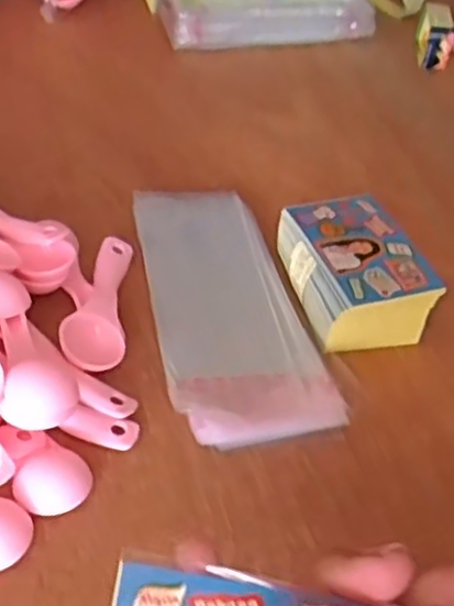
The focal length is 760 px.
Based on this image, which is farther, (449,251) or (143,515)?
(449,251)

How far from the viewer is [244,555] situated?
34.9 cm

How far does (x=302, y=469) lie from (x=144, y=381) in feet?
0.33

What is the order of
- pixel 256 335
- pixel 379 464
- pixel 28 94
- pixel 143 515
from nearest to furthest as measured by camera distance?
pixel 143 515 → pixel 379 464 → pixel 256 335 → pixel 28 94

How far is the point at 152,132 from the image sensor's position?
0.63 metres

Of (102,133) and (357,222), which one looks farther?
(102,133)

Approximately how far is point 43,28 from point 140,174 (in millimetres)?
267

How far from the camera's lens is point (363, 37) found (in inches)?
30.62

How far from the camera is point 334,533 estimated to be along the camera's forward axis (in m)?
0.36

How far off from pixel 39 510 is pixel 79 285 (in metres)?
0.16

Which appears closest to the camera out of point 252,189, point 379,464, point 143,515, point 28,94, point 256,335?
point 143,515

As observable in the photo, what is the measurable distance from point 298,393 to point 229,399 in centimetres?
3.9

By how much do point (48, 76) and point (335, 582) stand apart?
0.58 m

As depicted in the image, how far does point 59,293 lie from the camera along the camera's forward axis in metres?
0.46

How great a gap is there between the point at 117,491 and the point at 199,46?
0.50 meters

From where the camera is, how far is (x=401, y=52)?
79.1 centimetres

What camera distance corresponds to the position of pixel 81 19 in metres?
0.77

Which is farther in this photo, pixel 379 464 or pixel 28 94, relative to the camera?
pixel 28 94

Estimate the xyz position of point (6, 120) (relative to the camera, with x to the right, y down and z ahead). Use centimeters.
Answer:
(-18.2, -14.9, 62.8)

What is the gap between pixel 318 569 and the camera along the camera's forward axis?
21.7 centimetres

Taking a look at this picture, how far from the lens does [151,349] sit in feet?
1.44

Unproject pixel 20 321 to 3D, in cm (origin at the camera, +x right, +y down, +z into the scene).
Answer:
(-11.2, 1.0, 41.1)

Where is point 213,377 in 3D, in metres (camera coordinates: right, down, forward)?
(-0.007, 0.041, 0.419)
